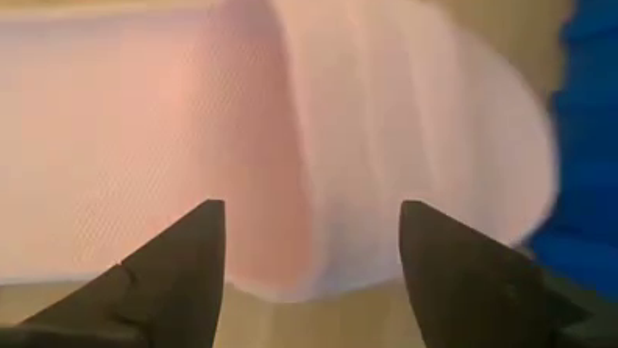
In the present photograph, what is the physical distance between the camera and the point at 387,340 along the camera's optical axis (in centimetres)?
21.1

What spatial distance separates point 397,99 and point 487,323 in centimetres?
8.5

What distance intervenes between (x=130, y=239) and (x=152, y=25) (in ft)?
0.24

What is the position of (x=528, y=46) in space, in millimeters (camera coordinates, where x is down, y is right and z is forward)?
(-58, 98, 232)

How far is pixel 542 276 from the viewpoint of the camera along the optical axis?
0.239 feet

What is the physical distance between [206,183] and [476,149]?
88mm

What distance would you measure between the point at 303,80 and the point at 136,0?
81mm

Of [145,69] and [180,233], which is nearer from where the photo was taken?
[180,233]

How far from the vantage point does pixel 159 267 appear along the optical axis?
0.07m

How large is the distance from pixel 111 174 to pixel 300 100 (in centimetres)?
6.6

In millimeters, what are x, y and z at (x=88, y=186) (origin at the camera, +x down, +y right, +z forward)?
(4, -68, 151)

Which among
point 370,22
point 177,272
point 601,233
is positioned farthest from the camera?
point 601,233

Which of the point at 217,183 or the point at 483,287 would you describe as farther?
the point at 217,183

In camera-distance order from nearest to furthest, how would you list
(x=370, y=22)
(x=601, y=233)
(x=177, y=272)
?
(x=177, y=272) < (x=370, y=22) < (x=601, y=233)

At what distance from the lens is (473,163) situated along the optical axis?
0.17m

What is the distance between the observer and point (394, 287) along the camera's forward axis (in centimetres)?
21.1

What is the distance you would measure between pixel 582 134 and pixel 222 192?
15.7cm

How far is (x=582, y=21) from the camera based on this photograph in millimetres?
227

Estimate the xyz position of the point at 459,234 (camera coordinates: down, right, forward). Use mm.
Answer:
(10, 25, 87)

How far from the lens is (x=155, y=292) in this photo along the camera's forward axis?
0.07 m

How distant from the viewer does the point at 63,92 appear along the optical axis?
5.95 inches

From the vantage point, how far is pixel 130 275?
70 millimetres
